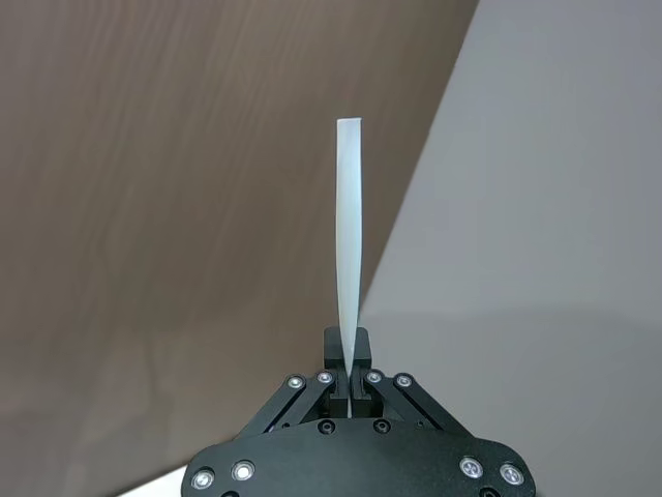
Check if the spot at x=234, y=80 is closer to camera than the spot at x=245, y=256. (yes/no)
Yes
Can you tell if the spot at x=148, y=52 is more than 20 cm away from the camera? (yes/no)
Yes
How far is the spot at x=606, y=258 from the spot at x=582, y=204?
8.4 cm
If I drew a straight line from the spot at x=148, y=52 to the spot at x=245, y=256, how long would it be?
23.1 cm
